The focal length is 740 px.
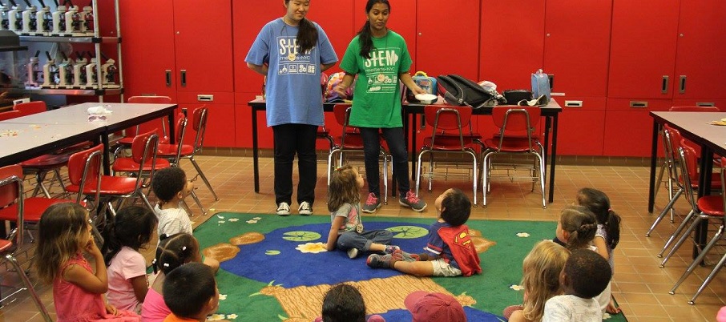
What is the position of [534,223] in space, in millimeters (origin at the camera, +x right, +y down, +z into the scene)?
(1291, 466, 5527)

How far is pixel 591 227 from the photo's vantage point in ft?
11.4

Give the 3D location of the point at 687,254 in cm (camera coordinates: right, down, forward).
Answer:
(215, 62, 487)

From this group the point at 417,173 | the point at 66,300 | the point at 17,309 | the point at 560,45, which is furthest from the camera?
the point at 560,45

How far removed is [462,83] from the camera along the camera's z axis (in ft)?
20.4

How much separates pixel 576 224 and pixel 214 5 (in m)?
5.62

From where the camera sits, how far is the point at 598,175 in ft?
24.4

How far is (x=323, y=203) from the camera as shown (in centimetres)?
615

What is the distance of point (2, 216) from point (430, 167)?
367 cm

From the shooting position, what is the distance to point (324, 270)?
4.41 m

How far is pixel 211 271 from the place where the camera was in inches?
106

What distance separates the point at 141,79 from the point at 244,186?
235 cm

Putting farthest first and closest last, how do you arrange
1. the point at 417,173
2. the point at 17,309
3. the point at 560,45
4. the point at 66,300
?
the point at 560,45 > the point at 417,173 > the point at 17,309 > the point at 66,300

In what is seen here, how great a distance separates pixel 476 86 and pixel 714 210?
2325 millimetres

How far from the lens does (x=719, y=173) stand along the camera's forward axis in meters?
5.34

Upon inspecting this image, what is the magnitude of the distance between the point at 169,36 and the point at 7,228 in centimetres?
356

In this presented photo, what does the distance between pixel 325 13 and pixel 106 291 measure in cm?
527

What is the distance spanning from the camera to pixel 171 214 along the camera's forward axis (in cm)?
391

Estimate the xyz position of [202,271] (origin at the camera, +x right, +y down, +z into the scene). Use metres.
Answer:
(-0.56, 0.39, 2.58)

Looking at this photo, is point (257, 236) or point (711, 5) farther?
point (711, 5)

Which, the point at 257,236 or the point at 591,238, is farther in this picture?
the point at 257,236

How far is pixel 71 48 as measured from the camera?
845cm

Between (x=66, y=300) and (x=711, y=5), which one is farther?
(x=711, y=5)
